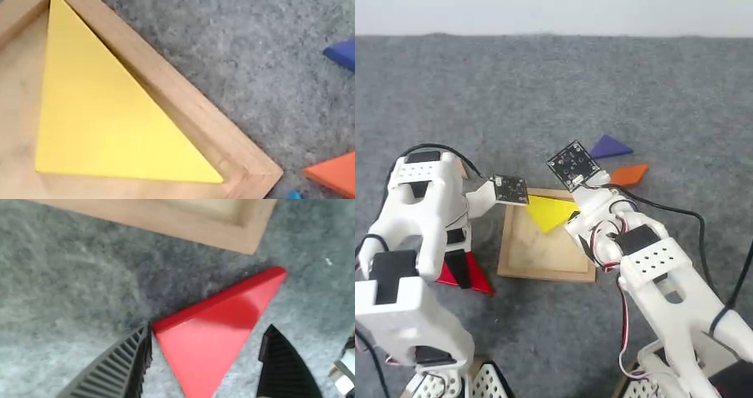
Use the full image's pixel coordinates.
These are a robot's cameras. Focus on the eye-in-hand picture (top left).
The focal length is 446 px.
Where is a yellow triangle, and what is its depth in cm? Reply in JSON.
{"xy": [98, 122], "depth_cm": 16.3}
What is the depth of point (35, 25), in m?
0.173
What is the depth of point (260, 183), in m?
0.169
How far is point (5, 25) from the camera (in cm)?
16.5
